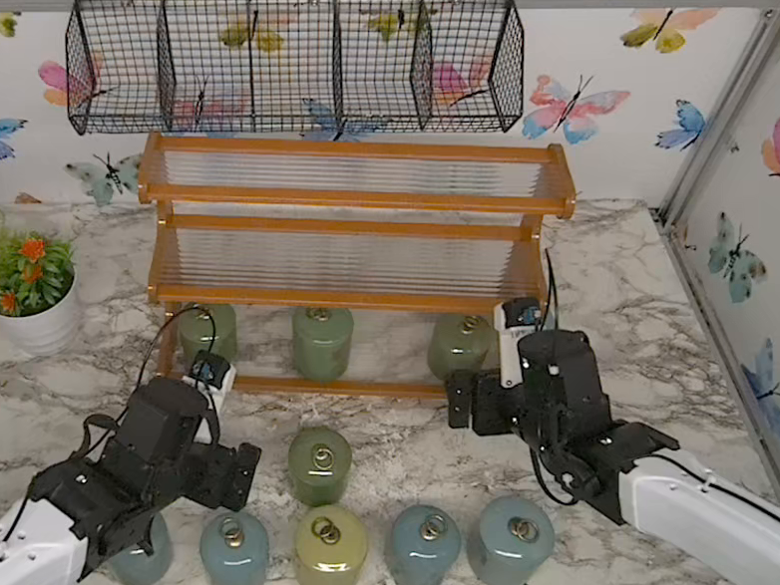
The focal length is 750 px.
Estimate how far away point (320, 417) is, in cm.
100.1
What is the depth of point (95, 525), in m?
0.568
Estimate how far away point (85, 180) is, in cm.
122.0
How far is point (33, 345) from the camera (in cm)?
104.3
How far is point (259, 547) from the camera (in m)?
0.823
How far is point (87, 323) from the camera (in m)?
1.099
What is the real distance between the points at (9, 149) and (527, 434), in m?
0.873
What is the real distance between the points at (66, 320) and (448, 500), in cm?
54.3
